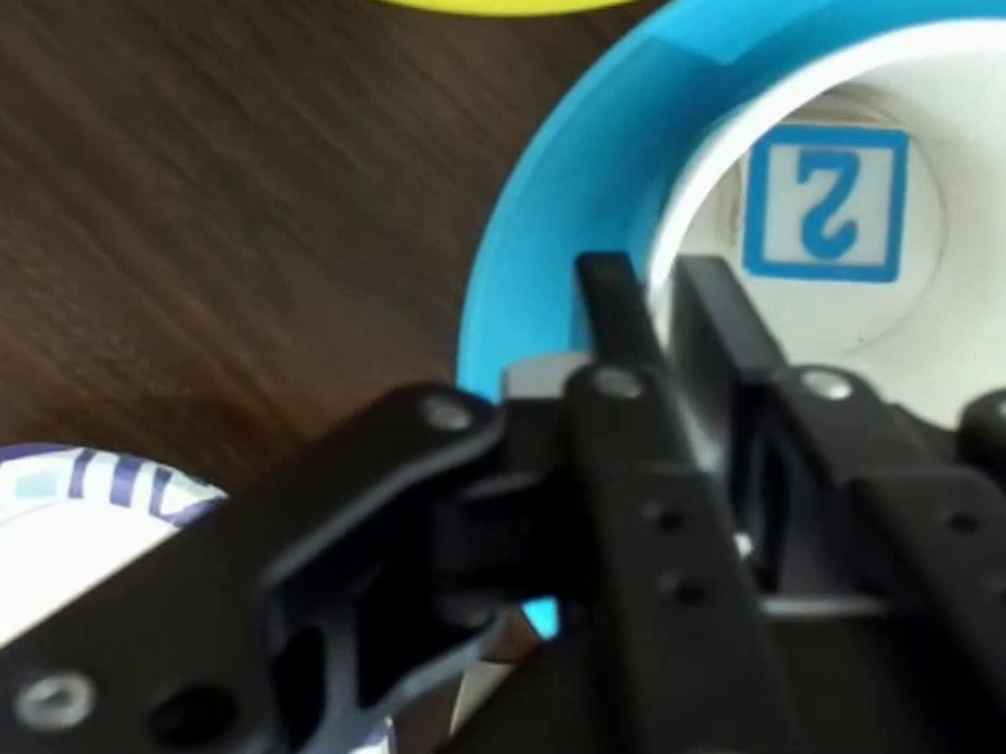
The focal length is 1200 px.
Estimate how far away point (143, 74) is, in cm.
29.6
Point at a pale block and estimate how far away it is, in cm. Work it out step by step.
Position in the image: (830, 201)
Edge pixels: (746, 197), (904, 209)
Span in the image = sqrt((904 - 746)^2 + (209 - 197)^2) = 158 px
True span ≈ 3.3 cm
Depth = focal length * true span / span in the image = 1200 * 3.3 / 158 = 25.1 cm
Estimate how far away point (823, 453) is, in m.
0.115
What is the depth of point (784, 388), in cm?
12.9
